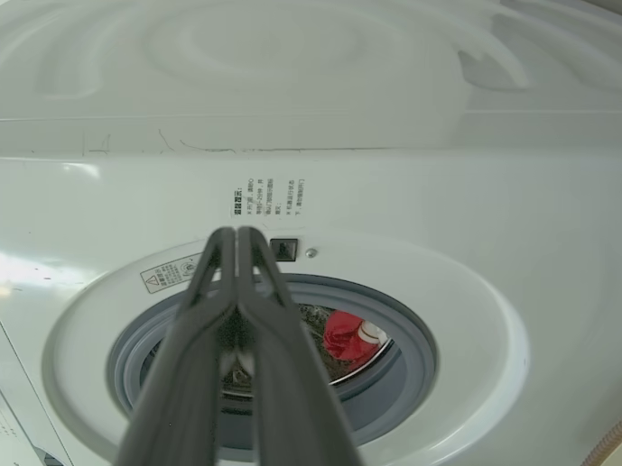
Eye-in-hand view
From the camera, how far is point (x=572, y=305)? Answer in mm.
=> 426 mm
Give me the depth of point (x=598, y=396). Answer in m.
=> 0.538 m
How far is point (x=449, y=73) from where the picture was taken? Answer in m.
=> 0.427 m
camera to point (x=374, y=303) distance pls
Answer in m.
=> 0.418 m
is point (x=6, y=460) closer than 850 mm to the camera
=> Yes
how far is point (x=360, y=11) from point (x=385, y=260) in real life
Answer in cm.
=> 41.3 cm
